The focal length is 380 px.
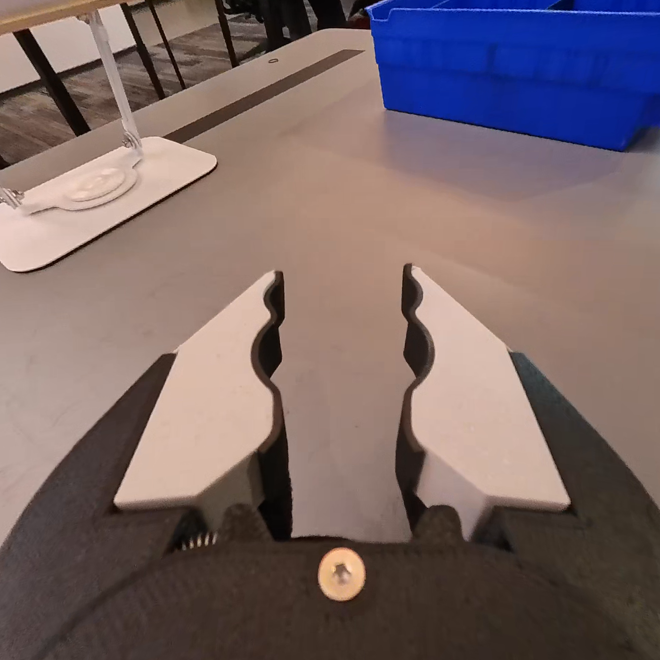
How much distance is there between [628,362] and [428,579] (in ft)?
0.689

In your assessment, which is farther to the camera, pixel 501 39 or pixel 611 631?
pixel 501 39

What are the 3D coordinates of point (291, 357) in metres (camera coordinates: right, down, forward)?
(-0.023, 0.016, 0.236)

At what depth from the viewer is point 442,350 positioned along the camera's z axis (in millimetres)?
91

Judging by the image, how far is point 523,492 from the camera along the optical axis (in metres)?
0.063

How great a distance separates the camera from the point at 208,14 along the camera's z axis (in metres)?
4.500

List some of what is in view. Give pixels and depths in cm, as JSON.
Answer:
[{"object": "blue bin", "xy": [528, 74], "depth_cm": 32.4}, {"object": "grey table", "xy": [528, 250], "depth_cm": 26.3}]

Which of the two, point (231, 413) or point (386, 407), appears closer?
point (231, 413)

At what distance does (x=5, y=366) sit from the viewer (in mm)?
269

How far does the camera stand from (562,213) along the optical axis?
0.283 metres

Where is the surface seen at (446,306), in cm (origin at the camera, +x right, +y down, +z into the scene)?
(3.3, -0.7, 10.7)

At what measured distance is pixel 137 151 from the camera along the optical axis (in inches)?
17.63

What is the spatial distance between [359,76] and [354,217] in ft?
1.197

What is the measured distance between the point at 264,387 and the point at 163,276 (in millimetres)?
259

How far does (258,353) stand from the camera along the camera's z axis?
0.308 feet

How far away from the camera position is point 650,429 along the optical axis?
17.6cm

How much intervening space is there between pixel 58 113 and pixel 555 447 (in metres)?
3.976

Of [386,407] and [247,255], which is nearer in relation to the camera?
[386,407]
